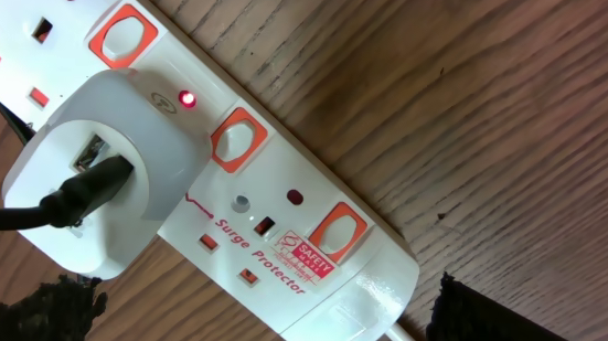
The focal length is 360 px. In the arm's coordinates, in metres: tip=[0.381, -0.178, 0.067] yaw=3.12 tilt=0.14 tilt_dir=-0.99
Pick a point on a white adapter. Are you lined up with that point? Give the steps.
White adapter: pixel (123, 231)
Spot straight below the gripper: (274, 220)
Error right in the image: about -0.044 m
Error up in the image: about 0.010 m (measured parallel to the ground, though from here the point appears below the landing spot)
Image right, in the arm's axes = (cos(yaw), sin(yaw)) = (cos(3.12), sin(3.12)) = (-1.000, 0.022)
Image up, in the arm's axes = (-sin(yaw), cos(yaw)) = (-0.022, -1.000)
Move = error right * image right + error up * image up = -0.044 * (-1.000, 0.022) + 0.010 * (-0.022, -1.000) = (0.044, -0.011) m
Target = tip + move = (0.381, -0.178) + (0.044, -0.011) = (0.425, -0.189) m
Length of the move = sqrt(0.044^2 + (-0.011)^2) = 0.045 m
Lined up (within 0.02 m)? 0.045 >= 0.02, so no
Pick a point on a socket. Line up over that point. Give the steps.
Socket: pixel (279, 245)
Spot straight below the gripper: (274, 220)
Error right in the image: about 0.002 m
Error up in the image: about -0.011 m
Image right, in the arm's axes = (cos(yaw), sin(yaw)) = (cos(3.12), sin(3.12)) = (-1.000, 0.022)
Image up, in the arm's axes = (-sin(yaw), cos(yaw)) = (-0.022, -1.000)
Move = error right * image right + error up * image up = 0.002 * (-1.000, 0.022) + (-0.011) * (-0.022, -1.000) = (-0.002, 0.011) m
Target = tip + move = (0.381, -0.178) + (-0.002, 0.011) = (0.379, -0.167) m
Length of the move = sqrt((-0.002)^2 + 0.011^2) = 0.011 m
Lined up already (within 0.02 m)? 0.011 < 0.02, so yes
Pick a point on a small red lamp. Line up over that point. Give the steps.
Small red lamp: pixel (187, 100)
Spot straight below the gripper: (274, 220)
Error right in the image: about -0.032 m
Error up in the image: about 0.045 m
Image right, in the arm's axes = (cos(yaw), sin(yaw)) = (cos(3.12), sin(3.12)) = (-1.000, 0.022)
Image up, in the arm's axes = (-sin(yaw), cos(yaw)) = (-0.022, -1.000)
Move = error right * image right + error up * image up = -0.032 * (-1.000, 0.022) + 0.045 * (-0.022, -1.000) = (0.031, -0.046) m
Target = tip + move = (0.381, -0.178) + (0.031, -0.046) = (0.412, -0.224) m
Length of the move = sqrt(0.031^2 + (-0.046)^2) = 0.055 m
Lined up already (within 0.02 m)? 0.055 >= 0.02, so no
